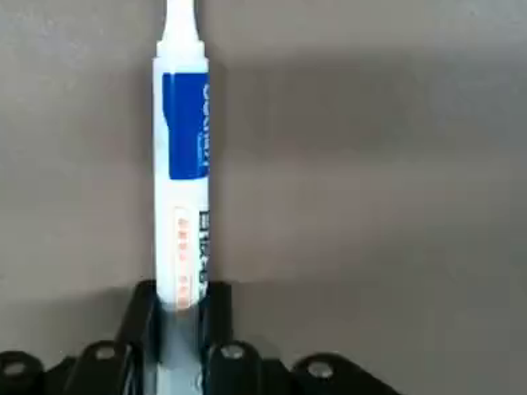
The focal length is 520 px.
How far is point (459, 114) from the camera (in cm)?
14.7
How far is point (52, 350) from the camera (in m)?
0.156
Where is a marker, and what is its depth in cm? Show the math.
Pixel: (181, 89)
Edge pixels: (155, 202), (208, 201)
Apparent size = √((208 - 155)² + (202 - 201)²) = 53 px
Actual size ≈ 1.4 cm
Depth = focal length × actual size / apparent size = 520 × 1.4 / 53 = 13.7 cm
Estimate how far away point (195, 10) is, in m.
0.143
